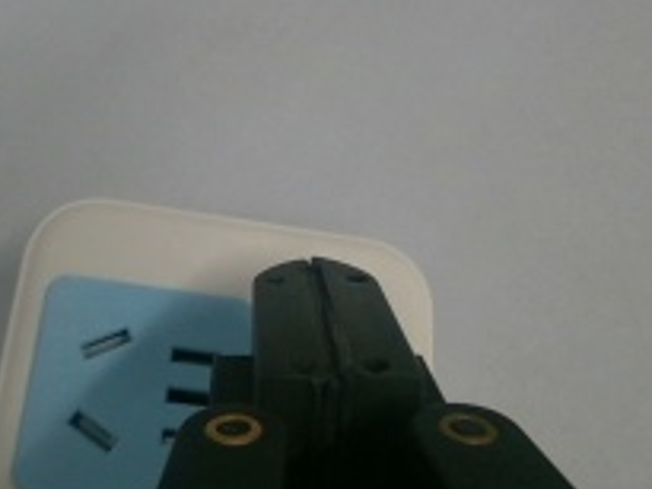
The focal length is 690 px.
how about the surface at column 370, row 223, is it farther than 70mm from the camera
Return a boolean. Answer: True
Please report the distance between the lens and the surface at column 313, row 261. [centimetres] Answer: 11.3cm from the camera.
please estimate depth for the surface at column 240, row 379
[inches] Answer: About 3.6in from the camera.
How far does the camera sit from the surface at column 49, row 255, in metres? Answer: Roughly 0.107m from the viewpoint.
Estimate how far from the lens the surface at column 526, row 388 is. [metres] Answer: Estimated at 0.156m.
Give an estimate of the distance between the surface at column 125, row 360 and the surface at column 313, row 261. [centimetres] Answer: ~3.4cm
